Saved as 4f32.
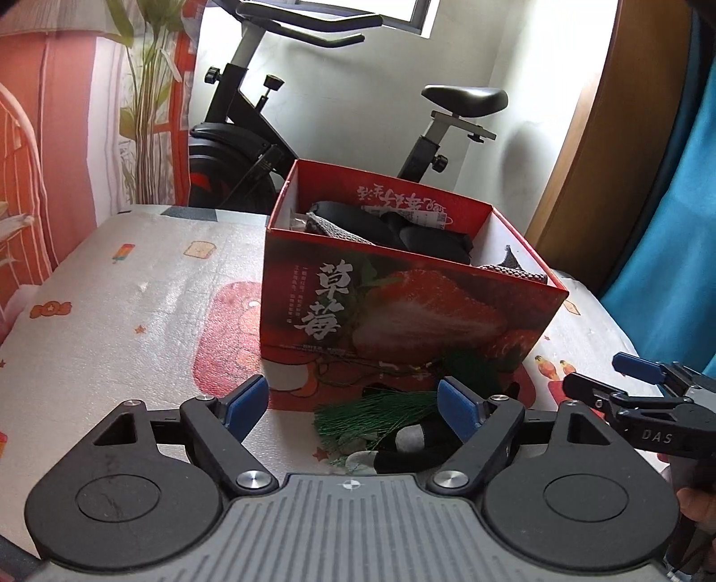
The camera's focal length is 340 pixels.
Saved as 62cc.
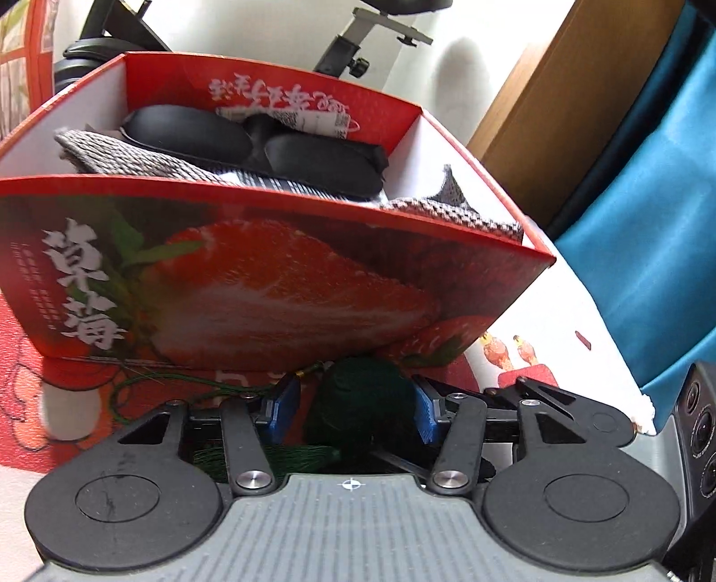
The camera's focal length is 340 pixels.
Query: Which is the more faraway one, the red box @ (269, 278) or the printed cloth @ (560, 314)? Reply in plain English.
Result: The printed cloth is the more distant one.
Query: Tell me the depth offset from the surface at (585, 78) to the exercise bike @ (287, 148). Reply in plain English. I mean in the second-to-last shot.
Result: About 35.4 cm.
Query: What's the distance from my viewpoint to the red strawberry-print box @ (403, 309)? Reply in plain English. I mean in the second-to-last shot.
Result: The red strawberry-print box @ (403, 309) sits about 30.2 cm away.
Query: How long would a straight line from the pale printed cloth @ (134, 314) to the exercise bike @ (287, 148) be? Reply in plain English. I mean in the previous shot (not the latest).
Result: Estimated: 70.3 cm.
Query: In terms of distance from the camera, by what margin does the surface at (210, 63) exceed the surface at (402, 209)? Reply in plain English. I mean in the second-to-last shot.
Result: It's 39.3 cm deeper.
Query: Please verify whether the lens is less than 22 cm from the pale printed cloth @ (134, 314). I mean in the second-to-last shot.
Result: No.
